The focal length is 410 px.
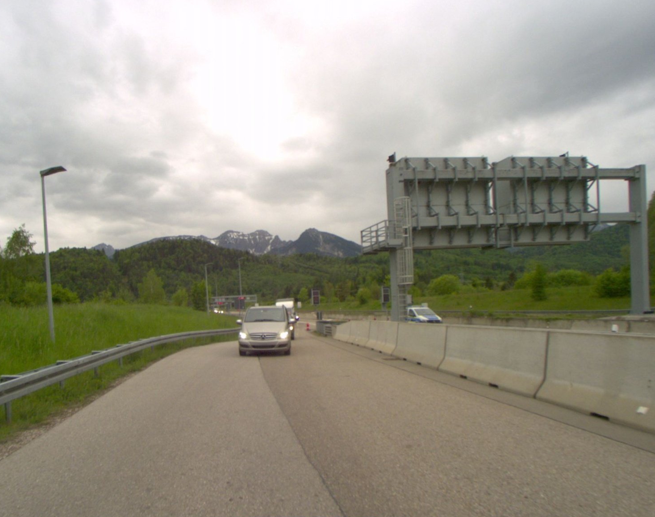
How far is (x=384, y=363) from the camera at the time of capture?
12972 millimetres

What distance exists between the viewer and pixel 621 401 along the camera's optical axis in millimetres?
6052

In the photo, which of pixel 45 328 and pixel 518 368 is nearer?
pixel 518 368

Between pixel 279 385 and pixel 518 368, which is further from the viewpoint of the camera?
pixel 279 385

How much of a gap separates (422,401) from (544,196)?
73.6ft

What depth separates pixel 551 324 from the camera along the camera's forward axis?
31.9 metres

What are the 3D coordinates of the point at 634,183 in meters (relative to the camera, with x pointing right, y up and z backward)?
(16.86, 3.94, -28.41)

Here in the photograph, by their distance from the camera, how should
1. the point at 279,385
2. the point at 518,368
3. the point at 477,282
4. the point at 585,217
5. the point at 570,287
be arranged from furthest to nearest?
the point at 477,282 → the point at 570,287 → the point at 585,217 → the point at 279,385 → the point at 518,368

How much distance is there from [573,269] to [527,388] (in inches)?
3182

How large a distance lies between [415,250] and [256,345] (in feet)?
44.7

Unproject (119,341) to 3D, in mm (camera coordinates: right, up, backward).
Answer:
(-9287, -3603, -16314)

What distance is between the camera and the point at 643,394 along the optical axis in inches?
229

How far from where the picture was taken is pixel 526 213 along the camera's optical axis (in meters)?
25.5

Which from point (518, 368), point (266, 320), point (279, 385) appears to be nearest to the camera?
point (518, 368)

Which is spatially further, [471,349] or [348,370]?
[348,370]

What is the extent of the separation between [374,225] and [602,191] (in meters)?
13.4

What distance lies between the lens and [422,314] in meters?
33.8

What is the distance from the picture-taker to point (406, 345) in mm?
13445

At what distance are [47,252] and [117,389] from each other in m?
6.24

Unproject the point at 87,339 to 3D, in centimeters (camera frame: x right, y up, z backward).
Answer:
(-930, -303, -1392)

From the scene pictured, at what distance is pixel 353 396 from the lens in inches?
309

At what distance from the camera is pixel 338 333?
2409cm

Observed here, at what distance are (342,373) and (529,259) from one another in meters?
85.9
